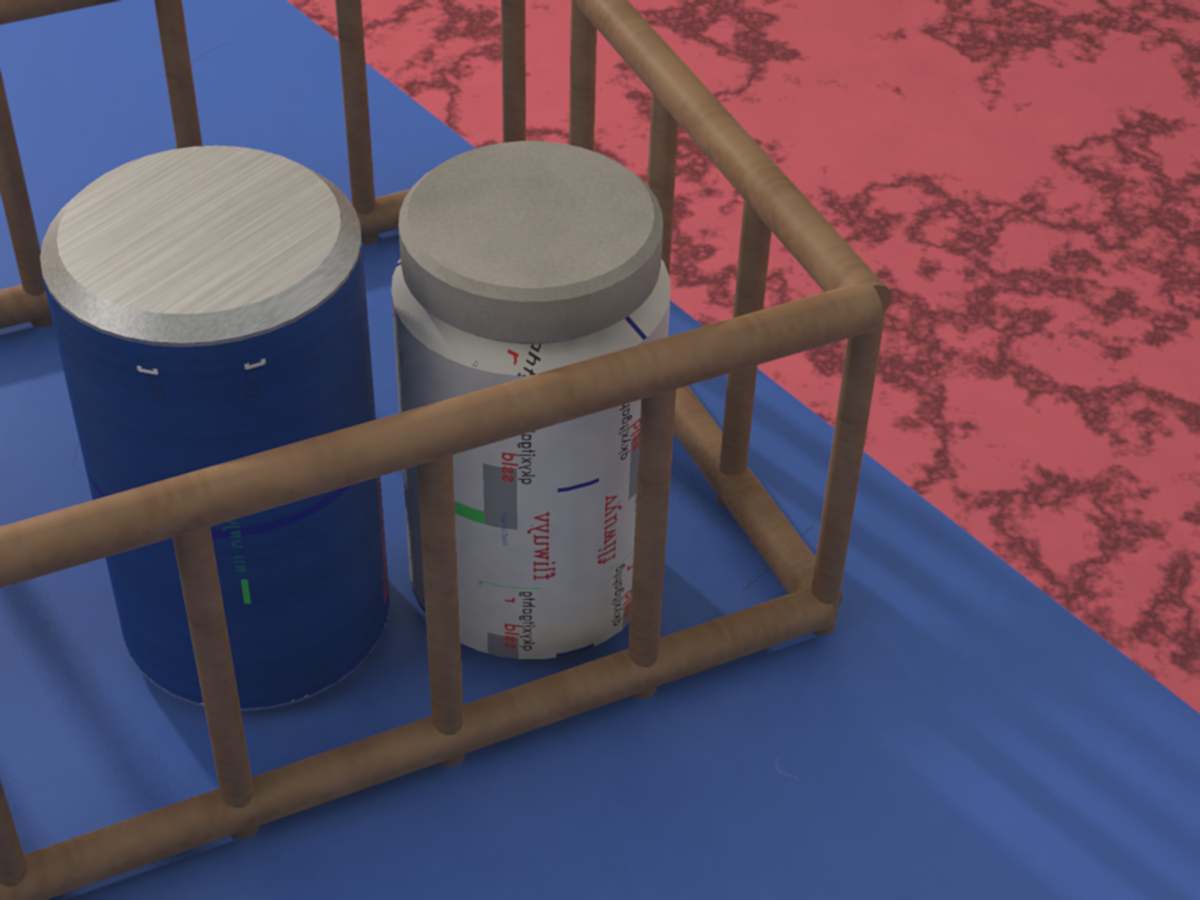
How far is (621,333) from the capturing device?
409 millimetres

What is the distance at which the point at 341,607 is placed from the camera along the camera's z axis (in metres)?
0.446

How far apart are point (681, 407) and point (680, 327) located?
5.1 centimetres

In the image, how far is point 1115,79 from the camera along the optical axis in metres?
2.125

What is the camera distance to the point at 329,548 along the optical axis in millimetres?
431

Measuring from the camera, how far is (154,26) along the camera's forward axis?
26.92 inches

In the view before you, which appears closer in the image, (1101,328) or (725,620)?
(725,620)

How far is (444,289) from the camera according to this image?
39.8cm

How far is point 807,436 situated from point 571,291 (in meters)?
0.157

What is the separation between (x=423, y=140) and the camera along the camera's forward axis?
2.086 feet

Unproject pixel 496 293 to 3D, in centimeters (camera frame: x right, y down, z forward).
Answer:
(-2.1, -3.2, 39.3)

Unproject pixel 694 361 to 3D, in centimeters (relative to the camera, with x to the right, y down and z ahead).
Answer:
(1.9, -1.8, 39.4)

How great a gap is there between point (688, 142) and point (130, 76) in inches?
54.88

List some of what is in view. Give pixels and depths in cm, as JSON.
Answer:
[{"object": "can", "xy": [216, 369], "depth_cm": 38.2}]

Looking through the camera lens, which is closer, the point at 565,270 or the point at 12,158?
the point at 565,270

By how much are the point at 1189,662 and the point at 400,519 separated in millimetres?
1136

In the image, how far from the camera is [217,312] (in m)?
0.377

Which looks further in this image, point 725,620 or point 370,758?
point 725,620
